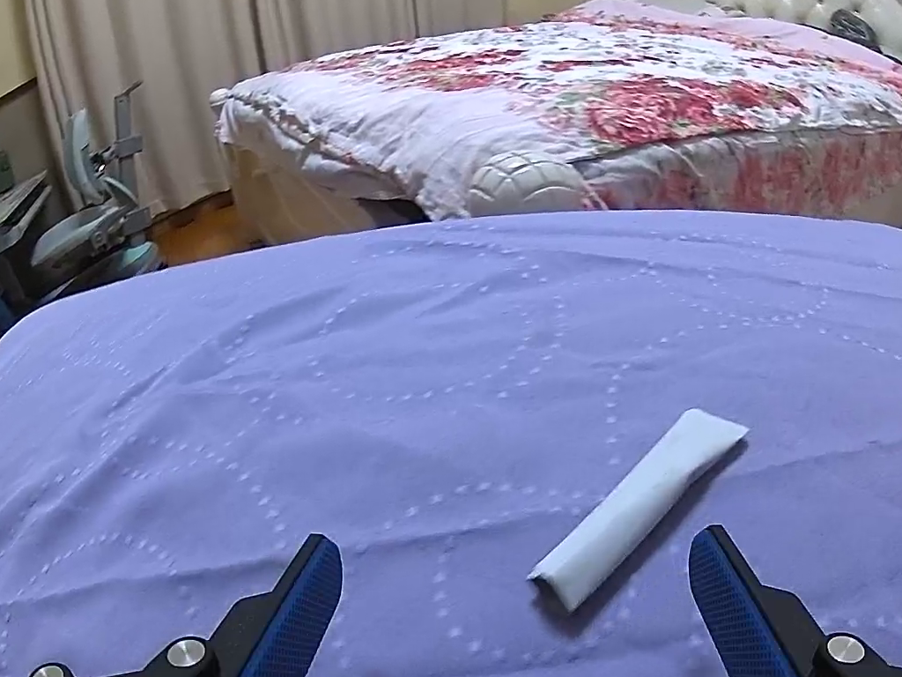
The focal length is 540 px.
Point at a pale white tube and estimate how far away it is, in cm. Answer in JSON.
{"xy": [582, 562], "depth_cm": 13.6}
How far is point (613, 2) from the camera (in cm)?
186.2
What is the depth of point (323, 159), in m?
0.638
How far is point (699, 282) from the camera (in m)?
0.256
